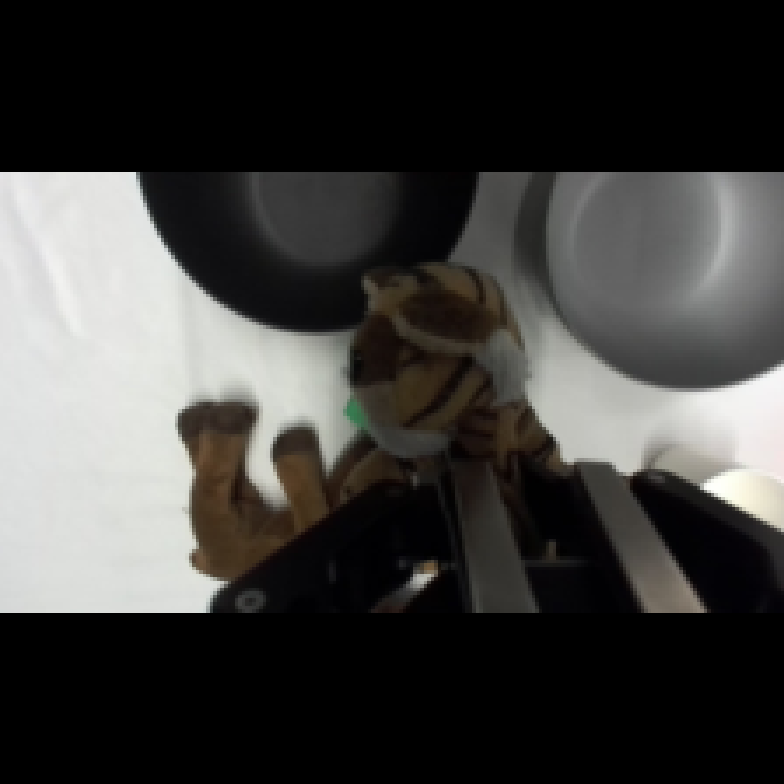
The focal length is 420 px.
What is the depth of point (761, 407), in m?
0.303
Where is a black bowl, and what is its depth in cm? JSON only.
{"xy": [278, 250], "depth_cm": 27.7}
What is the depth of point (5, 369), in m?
0.300
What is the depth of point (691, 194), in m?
0.271
